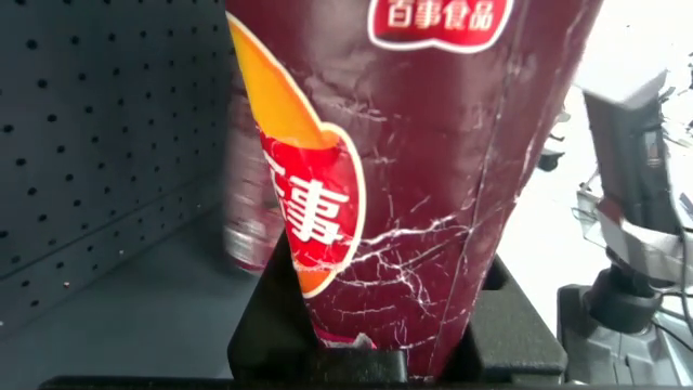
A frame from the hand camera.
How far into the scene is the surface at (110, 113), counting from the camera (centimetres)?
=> ~29.2 centimetres
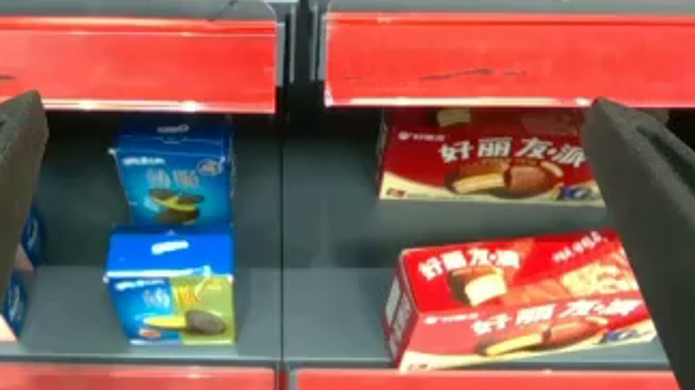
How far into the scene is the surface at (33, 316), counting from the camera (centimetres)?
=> ~62.0 centimetres
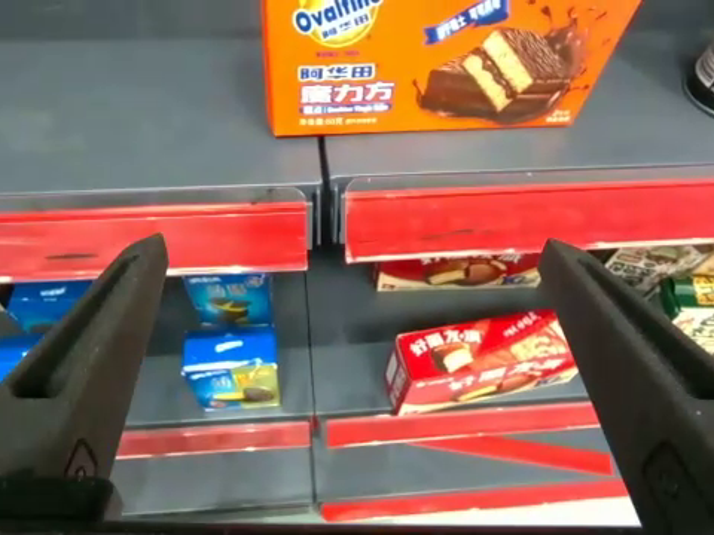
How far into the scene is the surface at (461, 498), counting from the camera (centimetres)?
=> ~93.8 centimetres
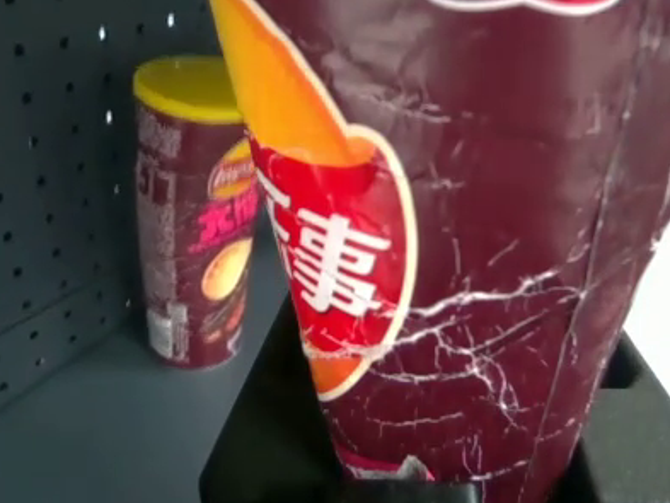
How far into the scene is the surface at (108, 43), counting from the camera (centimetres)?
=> ~34.8 centimetres
